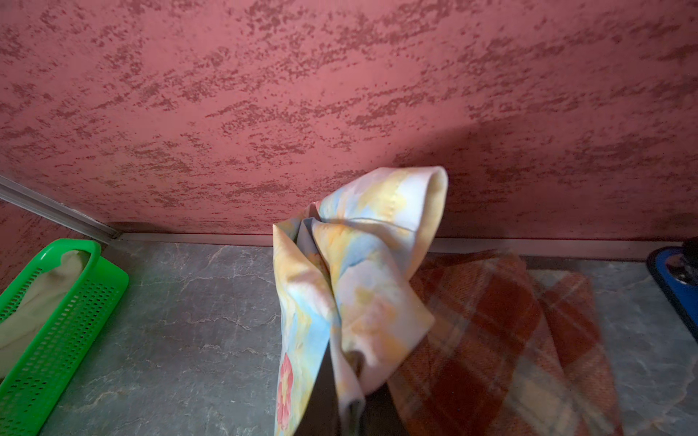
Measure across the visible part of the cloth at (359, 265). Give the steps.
Actual span ≈ 10.1 cm
Endpoints: (359, 177), (361, 415)
Apparent span = sqrt((361 - 359)^2 + (415 - 177)^2) = 238 px
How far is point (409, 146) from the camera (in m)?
0.224
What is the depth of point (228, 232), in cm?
52.8
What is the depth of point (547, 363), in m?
0.190
